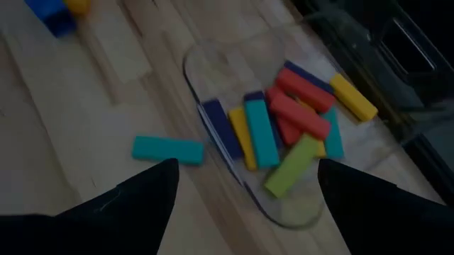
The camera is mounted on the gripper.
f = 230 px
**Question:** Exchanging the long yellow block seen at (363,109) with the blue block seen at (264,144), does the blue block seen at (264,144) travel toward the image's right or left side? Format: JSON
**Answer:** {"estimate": "right"}

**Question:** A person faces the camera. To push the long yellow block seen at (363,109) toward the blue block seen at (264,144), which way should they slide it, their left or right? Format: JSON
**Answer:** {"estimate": "right"}

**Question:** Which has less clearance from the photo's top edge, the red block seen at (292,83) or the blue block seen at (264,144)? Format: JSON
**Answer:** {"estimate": "the red block"}

